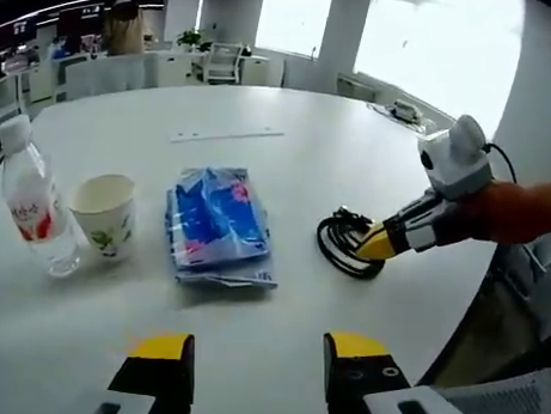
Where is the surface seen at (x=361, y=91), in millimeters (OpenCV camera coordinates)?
(916, -1224, 2363)

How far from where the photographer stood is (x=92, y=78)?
0.753m

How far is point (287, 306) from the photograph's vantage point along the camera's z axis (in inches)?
9.56

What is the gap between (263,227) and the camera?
0.309 m

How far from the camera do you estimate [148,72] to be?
911 mm

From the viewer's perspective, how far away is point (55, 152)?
0.386 m

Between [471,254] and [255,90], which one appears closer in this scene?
[471,254]

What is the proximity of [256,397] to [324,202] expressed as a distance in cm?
31.3

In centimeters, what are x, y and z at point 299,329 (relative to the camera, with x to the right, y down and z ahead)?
(2.5, 11.8, 22.4)

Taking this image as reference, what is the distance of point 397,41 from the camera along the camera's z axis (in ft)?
6.840

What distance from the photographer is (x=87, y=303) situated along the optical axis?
18.5 cm

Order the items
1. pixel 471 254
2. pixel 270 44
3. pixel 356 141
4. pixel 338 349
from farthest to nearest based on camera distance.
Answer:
pixel 270 44
pixel 356 141
pixel 471 254
pixel 338 349

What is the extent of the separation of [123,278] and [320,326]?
8.30 inches

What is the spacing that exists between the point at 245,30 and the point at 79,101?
13.935 ft

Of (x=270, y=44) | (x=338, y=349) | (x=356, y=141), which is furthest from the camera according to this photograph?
(x=270, y=44)

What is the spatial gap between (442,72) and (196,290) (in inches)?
109.71

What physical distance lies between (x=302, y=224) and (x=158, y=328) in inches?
9.26

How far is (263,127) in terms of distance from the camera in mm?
651

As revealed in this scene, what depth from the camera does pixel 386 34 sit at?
2139mm

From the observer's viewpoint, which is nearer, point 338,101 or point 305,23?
point 338,101

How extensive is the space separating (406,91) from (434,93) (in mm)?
327

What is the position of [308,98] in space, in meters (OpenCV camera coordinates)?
(0.167, -0.526, 1.142)

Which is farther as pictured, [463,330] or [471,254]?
[471,254]
